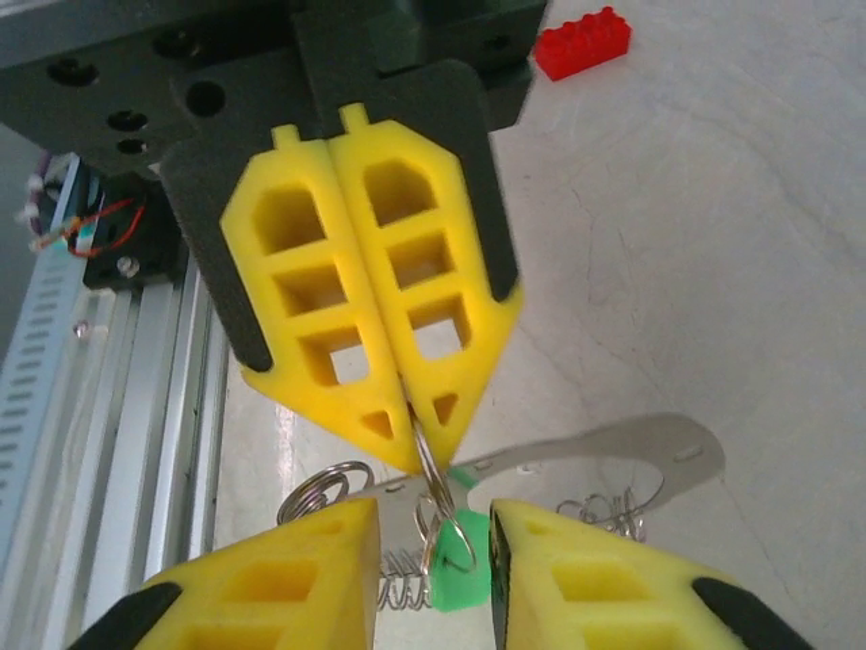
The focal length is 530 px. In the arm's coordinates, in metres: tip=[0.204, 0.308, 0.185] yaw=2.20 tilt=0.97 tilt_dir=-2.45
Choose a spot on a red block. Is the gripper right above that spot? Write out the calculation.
Red block: at (597, 39)
Where the gripper would land: (468, 587)
Gap right in the picture: about 0.110 m
Gap up in the picture: about 0.354 m
Picture right, in the arm's axes = (cos(yaw), sin(yaw)) = (cos(2.20), sin(2.20)) = (-0.589, 0.808)
Picture up, in the arm's axes = (-sin(yaw), cos(yaw)) = (-0.808, -0.589)
Move = gap right * picture right + gap up * picture up = 0.110 * (-0.589, 0.808) + 0.354 * (-0.808, -0.589) = (-0.351, -0.120) m
Goal = tip + move = (0.204, 0.308) + (-0.351, -0.120) = (-0.147, 0.188) m
Length of the move = sqrt((-0.351)^2 + (-0.120)^2) = 0.371 m
Lined up (within 0.02 m)? 0.371 >= 0.02, so no
